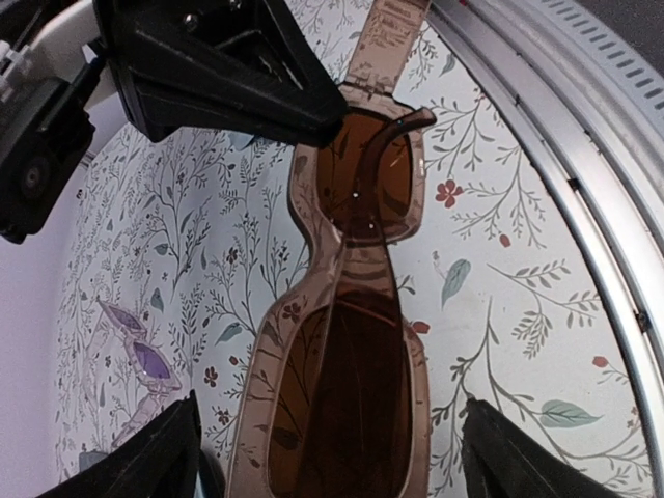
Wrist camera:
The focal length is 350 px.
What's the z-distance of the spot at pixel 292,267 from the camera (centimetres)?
26.0

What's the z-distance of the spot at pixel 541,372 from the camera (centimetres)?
15.2

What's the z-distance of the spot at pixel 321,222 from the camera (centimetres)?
9.9

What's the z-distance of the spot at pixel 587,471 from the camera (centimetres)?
11.9

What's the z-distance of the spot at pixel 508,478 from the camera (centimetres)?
6.4

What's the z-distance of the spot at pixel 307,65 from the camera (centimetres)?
11.3

